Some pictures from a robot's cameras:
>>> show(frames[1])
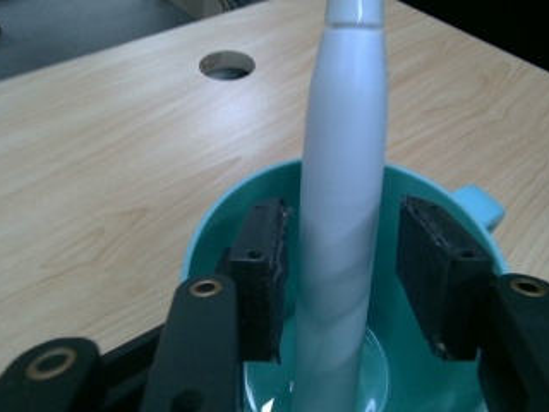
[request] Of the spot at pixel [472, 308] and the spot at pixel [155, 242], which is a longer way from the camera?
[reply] spot at pixel [155, 242]
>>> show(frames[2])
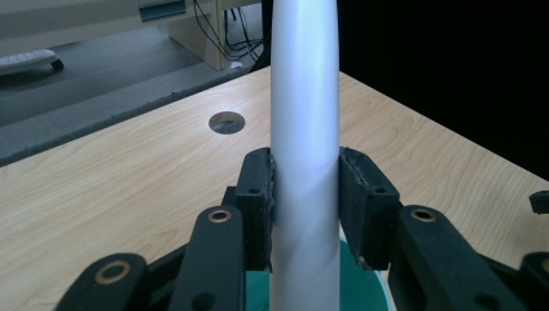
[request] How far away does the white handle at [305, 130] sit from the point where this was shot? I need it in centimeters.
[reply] 9.1
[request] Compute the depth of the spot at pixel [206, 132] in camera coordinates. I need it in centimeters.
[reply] 36.9
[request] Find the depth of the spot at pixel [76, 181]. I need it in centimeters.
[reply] 29.8
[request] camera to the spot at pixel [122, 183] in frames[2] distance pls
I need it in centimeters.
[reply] 30.2
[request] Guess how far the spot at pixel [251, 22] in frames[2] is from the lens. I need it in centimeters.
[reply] 189.1
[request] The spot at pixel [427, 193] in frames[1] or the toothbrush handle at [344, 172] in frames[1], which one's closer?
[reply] toothbrush handle at [344, 172] in frames[1]
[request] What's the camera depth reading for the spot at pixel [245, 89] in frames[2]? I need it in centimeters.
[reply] 44.6
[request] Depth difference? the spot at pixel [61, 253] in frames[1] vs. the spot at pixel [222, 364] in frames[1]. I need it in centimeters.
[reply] 16.2
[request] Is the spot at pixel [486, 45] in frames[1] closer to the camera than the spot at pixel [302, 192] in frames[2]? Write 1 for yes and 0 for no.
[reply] 0
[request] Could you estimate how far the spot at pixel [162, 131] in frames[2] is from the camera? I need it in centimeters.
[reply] 36.3
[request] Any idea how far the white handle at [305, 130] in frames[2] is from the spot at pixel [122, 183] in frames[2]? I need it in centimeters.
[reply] 27.6
